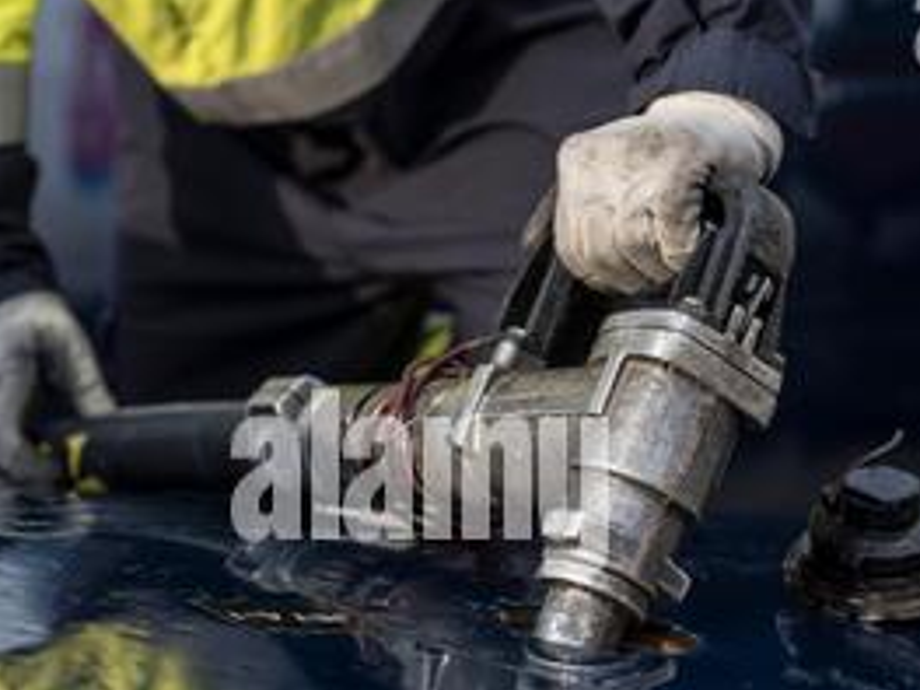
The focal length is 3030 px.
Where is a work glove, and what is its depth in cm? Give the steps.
Position in the image: (652, 187)
Edges: (561, 257), (757, 106)
Size in pixels = √((757 − 561)² + (257 − 106)²) = 247 px
Real size ≈ 13.1 cm
Distance from the camera = focal length × real size / size in pixels = 3030 × 13.1 / 247 = 160.7 cm
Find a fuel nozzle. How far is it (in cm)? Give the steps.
Position in the image: (666, 425)
Edges: (564, 660), (767, 194)
Size in pixels = √((767 − 564)² + (660 − 194)²) = 508 px
Real size ≈ 25.8 cm
Distance from the camera = focal length × real size / size in pixels = 3030 × 25.8 / 508 = 153.9 cm
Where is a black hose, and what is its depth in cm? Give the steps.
Position in the image: (152, 446)
Edges: (54, 450), (246, 460)
Size in pixels = √((246 − 54)² + (460 − 450)²) = 192 px
Real size ≈ 12.2 cm
Distance from the camera = focal length × real size / size in pixels = 3030 × 12.2 / 192 = 192.5 cm
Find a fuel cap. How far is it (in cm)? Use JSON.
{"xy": [883, 551], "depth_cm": 167.9}
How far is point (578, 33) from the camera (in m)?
2.177
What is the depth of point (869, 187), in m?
2.491
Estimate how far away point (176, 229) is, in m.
2.455
